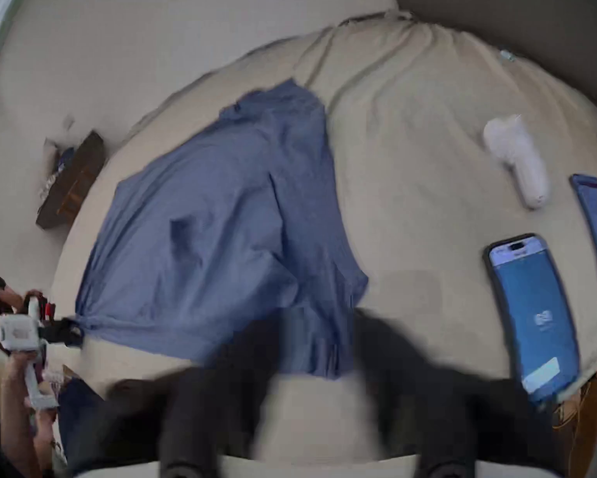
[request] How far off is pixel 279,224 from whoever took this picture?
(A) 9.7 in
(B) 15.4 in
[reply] A
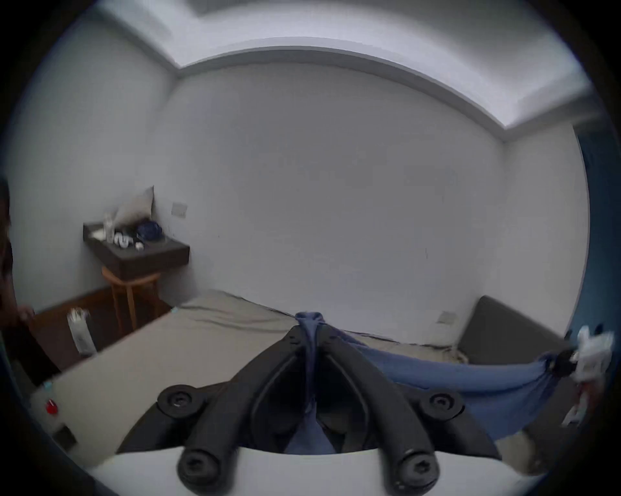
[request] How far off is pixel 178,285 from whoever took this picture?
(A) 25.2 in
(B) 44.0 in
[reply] B
